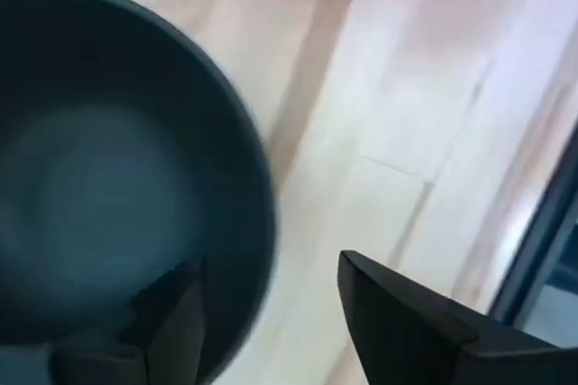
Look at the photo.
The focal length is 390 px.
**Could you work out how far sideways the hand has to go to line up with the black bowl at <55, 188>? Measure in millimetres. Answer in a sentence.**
The off-center distance of the black bowl at <55, 188> from the gripper centerline is 96 mm left.

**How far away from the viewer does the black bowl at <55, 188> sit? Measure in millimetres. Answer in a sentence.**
The camera sees the black bowl at <55, 188> at a depth of 183 mm.

